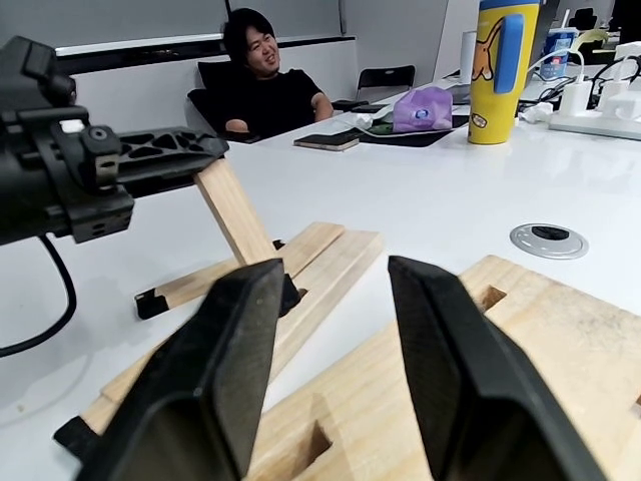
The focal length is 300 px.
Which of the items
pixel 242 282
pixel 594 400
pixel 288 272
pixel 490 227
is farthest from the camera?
pixel 490 227

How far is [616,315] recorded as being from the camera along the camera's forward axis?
164mm

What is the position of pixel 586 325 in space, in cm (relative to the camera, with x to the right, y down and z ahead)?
(13.9, 3.7, 16.1)

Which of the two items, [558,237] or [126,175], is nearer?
[126,175]

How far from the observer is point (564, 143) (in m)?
0.485

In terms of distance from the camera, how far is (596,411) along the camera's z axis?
0.409 feet

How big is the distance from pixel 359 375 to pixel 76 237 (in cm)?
16.0

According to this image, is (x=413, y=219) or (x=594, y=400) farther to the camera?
(x=413, y=219)

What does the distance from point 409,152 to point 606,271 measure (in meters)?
0.371

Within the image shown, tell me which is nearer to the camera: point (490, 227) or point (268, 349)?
point (268, 349)

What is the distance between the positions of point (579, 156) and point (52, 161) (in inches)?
22.66

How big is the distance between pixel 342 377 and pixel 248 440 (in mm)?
87

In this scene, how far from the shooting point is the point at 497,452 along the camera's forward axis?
0.054 m

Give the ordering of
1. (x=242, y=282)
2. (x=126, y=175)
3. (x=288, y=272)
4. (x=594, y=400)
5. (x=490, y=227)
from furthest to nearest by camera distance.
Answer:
(x=490, y=227) > (x=288, y=272) > (x=126, y=175) > (x=594, y=400) > (x=242, y=282)

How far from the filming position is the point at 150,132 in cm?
17.4

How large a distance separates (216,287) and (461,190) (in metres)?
0.374

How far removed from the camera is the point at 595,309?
170 millimetres

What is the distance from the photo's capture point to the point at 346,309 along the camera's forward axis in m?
0.227

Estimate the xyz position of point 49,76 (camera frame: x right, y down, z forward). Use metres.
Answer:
(-0.141, -0.092, 0.153)

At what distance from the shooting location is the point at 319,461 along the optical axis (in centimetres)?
12.2

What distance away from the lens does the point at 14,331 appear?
0.814 ft

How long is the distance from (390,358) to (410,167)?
14.89 inches

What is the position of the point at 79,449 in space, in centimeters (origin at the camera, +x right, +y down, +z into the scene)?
(-12.5, 9.9, 15.3)
